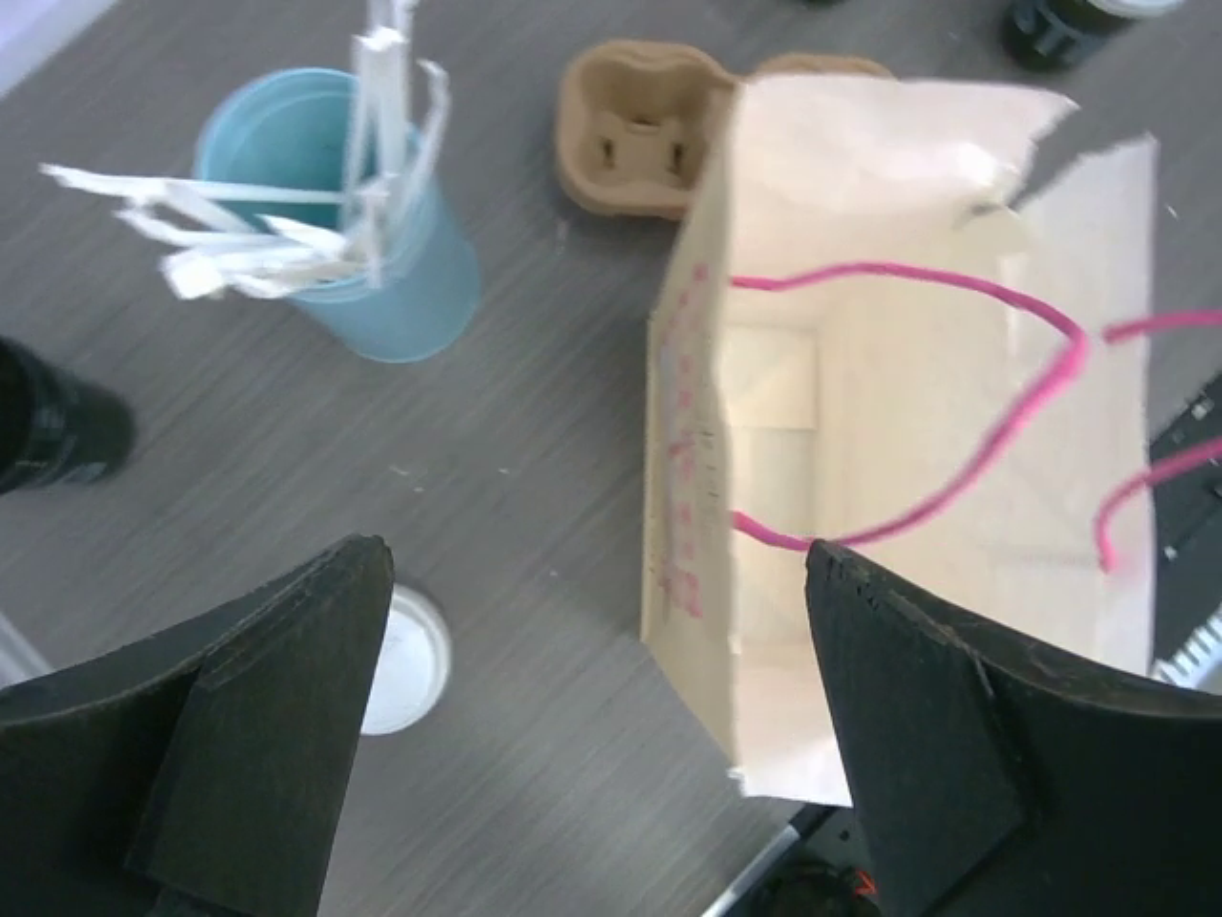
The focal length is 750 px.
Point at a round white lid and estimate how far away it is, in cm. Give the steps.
Pixel: (413, 660)
Opposite edges: (398, 730), (428, 600)
Size in pixels = √((428 - 398)² + (730 - 600)²) = 133 px
Actual size ≈ 7.9 cm
Depth = focal length × actual size / size in pixels = 750 × 7.9 / 133 = 44.5 cm
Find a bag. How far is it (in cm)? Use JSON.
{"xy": [816, 409], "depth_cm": 47.5}
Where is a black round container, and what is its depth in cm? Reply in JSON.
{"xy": [65, 430], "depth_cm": 39.8}
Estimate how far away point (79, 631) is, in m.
0.47
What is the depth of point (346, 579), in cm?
12.4
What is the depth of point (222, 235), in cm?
29.7
